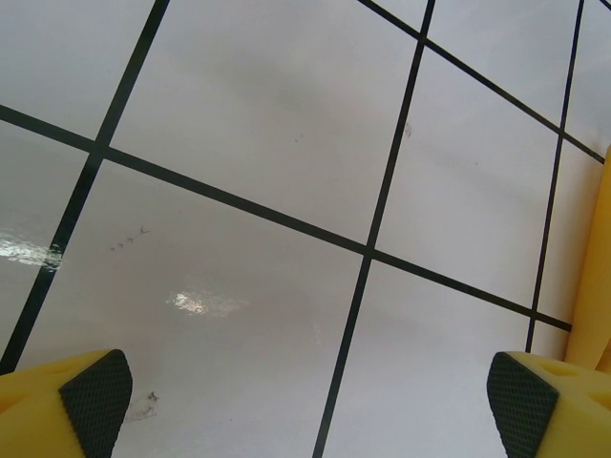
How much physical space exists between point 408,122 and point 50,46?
13.0 cm

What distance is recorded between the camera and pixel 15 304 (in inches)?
3.99

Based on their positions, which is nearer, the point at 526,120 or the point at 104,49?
the point at 104,49

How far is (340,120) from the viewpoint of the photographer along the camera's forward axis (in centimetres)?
14.7

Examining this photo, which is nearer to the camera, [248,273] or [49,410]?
[49,410]

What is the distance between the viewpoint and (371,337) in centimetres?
14.5

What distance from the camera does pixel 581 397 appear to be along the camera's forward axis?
68 millimetres

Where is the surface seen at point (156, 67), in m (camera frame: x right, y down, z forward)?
(-0.048, -0.053, 0.121)

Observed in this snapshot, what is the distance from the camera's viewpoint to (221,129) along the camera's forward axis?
128 mm

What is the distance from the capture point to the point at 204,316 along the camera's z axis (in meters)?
0.121

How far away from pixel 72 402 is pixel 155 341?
0.041 metres

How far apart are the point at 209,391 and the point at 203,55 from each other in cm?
11.1

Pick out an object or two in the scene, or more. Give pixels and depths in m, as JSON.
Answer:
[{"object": "orange paper", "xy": [594, 277], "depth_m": 0.195}]

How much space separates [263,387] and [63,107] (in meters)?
0.107

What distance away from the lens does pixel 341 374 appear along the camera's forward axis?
139 mm

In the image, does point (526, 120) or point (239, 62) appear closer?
point (239, 62)

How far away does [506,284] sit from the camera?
0.177m

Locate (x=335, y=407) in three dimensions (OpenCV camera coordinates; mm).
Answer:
(12, 64, 137)
